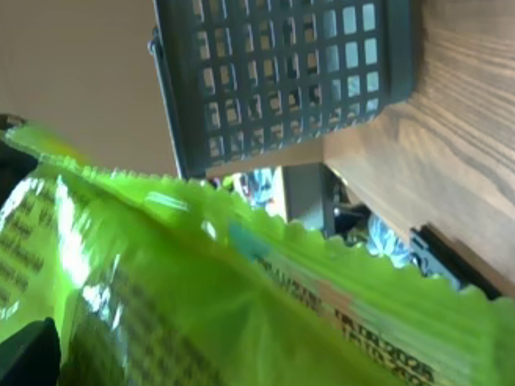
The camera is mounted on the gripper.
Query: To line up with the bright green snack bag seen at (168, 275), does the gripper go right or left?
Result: Left
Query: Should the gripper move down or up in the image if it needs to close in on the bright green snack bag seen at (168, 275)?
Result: Up
